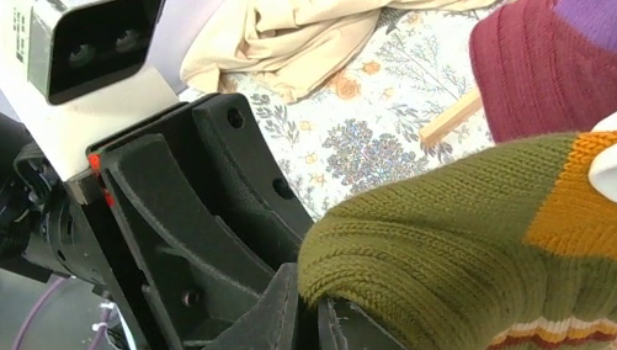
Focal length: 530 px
I'd like the distance from the camera to the spot at (x=312, y=174). (in mm) Number only.

614

Estimate the camera's range to the spot at (x=537, y=162). (in mm) Number only.

115

How far is the spot at (x=565, y=282) to the spot at (x=40, y=233)? (in mm) Number only.

223

Guess how far the spot at (x=40, y=233) is from the lens. (in mm) Number only.

248

Please give distance of the spot at (x=368, y=48) from the spot at (x=436, y=125). (in mm) Number only.

158

As seen in the photo, which lies farther from the camera: the spot at (x=368, y=48) or the spot at (x=565, y=282)?

spot at (x=368, y=48)

The spot at (x=436, y=125) closer than 300 mm to the lens? Return a boolean.

False

How far does the camera sit from the spot at (x=17, y=314)? (in mm) Number only.

675

